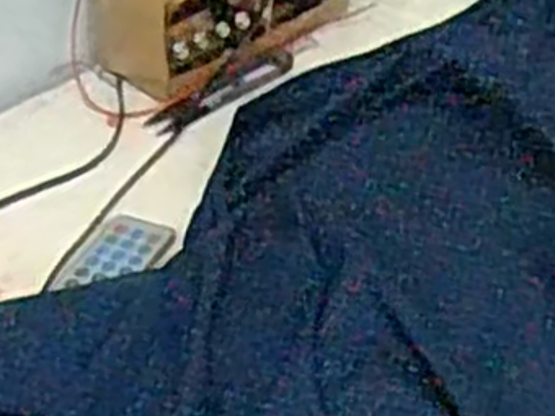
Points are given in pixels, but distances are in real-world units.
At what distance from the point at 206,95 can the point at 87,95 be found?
3.08 inches

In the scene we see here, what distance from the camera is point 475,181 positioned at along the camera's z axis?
1.864ft

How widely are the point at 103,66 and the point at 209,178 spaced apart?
0.155 metres

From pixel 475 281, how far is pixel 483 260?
13 millimetres

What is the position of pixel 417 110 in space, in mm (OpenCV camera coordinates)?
(83, -58, 654)

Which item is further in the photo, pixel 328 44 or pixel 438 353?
pixel 328 44

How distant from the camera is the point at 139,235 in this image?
0.621 meters

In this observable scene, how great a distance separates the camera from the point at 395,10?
815mm

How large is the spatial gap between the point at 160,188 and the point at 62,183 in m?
0.061

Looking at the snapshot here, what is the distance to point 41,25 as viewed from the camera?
28.44 inches

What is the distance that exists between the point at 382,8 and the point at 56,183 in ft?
0.939

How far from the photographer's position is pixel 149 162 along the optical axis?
0.678 meters

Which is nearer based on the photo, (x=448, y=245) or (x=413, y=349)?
(x=413, y=349)

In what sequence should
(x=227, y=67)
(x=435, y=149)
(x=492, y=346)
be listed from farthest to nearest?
(x=227, y=67) → (x=435, y=149) → (x=492, y=346)

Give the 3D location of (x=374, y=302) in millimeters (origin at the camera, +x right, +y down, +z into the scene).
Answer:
(44, 43, 501)

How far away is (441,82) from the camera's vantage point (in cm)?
68.6

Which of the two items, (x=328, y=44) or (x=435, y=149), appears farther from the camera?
(x=328, y=44)

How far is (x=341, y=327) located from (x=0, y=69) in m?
0.340

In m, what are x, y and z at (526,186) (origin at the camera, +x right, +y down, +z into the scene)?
(0.125, -0.011, 0.554)

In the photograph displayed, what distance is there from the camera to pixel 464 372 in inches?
18.32

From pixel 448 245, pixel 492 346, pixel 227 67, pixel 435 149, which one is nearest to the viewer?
pixel 492 346

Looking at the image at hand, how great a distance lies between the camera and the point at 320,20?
2.579ft

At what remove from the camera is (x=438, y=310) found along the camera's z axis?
0.493 meters
